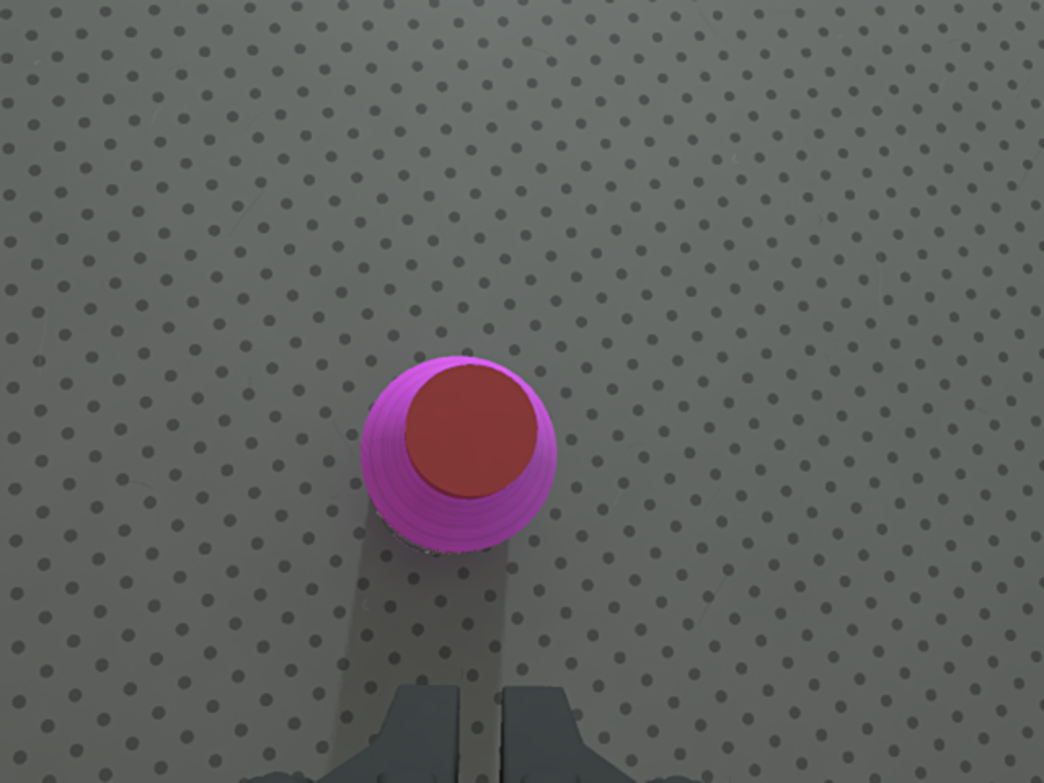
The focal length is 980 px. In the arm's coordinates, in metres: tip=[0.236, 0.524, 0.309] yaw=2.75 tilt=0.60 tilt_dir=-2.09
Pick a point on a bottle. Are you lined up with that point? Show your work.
Bottle: at (457, 455)
Where the gripper would land if lowered vertically: (430, 624)
Error right in the image ≈ 0.001 m
Error up in the image ≈ 0.046 m
Image right, in the arm's axes = (cos(yaw), sin(yaw)) = (cos(2.75), sin(2.75)) = (-0.924, 0.382)
Image up, in the arm's axes = (-sin(yaw), cos(yaw)) = (-0.382, -0.924)
Move = error right · image right + error up · image up = 0.001 · (-0.924, 0.382) + 0.046 · (-0.382, -0.924) = (-0.018, -0.042) m
Target = tip + move = (0.236, 0.524) + (-0.018, -0.042) = (0.218, 0.482) m
Distance to move = √((-0.018)² + (-0.042)²) = 0.046 m
Lined up (within 0.02 m)? 0.046 ≥ 0.02, so no
